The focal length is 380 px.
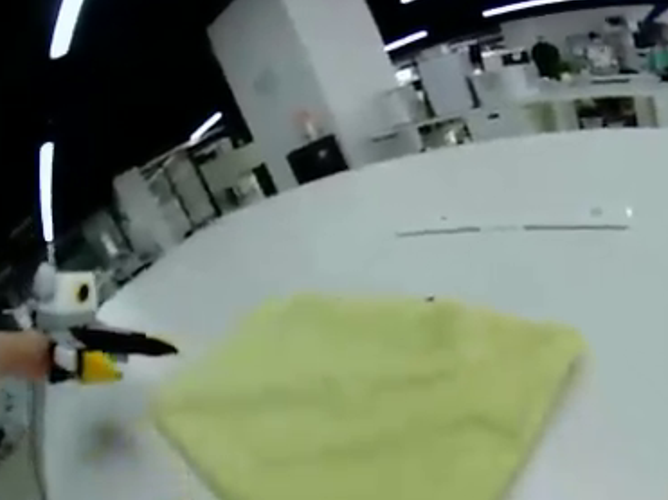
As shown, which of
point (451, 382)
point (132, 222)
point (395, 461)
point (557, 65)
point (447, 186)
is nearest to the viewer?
point (395, 461)

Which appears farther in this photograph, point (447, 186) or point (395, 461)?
point (447, 186)

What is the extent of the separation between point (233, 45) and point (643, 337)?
3.613 metres

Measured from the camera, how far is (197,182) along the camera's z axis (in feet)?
20.753

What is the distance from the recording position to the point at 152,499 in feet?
0.745

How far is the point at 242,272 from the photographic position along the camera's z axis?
67.8 cm

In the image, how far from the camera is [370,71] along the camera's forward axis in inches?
119.66

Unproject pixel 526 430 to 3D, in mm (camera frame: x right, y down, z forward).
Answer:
(94, 86, 151)

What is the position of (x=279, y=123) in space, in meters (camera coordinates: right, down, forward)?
(-0.480, -1.098, 3.099)

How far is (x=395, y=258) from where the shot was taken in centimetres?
43.6

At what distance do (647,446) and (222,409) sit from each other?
1.012ft

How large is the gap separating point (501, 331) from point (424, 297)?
103 millimetres

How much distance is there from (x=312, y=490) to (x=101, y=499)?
24.5 cm

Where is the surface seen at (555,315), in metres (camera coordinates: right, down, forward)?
(0.153, 0.040, 0.228)

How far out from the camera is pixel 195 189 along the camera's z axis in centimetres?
630.0

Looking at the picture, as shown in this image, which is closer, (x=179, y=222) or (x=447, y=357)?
(x=447, y=357)

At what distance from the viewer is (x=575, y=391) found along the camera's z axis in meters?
0.164

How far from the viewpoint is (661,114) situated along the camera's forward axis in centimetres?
136.8

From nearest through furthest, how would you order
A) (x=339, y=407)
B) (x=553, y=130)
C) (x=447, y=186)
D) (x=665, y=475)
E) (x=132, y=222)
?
(x=665, y=475), (x=339, y=407), (x=447, y=186), (x=553, y=130), (x=132, y=222)

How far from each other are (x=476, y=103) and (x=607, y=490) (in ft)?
8.196

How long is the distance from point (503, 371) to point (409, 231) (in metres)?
0.321

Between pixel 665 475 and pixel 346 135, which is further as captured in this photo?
pixel 346 135

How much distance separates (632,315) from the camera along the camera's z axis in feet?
0.626
